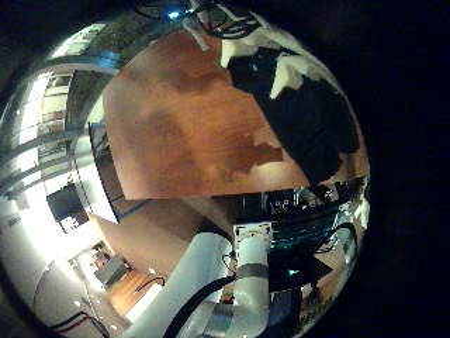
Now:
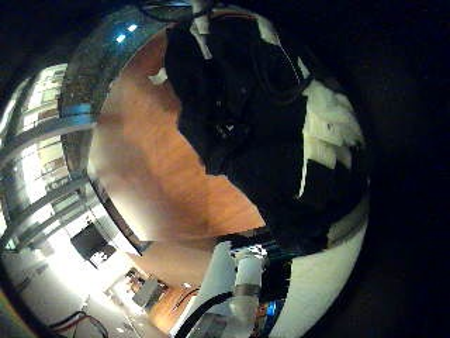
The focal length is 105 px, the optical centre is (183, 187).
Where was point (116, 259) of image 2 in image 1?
[86, 229]
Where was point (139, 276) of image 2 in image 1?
[106, 252]
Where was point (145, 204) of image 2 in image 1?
[156, 142]
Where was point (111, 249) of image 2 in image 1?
[85, 217]
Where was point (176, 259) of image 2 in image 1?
[148, 241]
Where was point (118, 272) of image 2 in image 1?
[86, 243]
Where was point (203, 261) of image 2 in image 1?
[174, 248]
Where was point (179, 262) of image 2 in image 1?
[150, 245]
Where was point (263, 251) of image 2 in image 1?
[271, 232]
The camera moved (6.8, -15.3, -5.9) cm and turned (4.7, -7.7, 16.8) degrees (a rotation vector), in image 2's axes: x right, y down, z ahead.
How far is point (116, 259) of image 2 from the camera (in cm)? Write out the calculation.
In image 1: (86, 229)
Lens distortion: too large to triangulate
Depth ≈ 505.0 cm
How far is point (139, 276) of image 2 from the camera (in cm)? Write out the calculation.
In image 1: (106, 252)
Lens distortion: too large to triangulate
Depth ≈ 559.3 cm
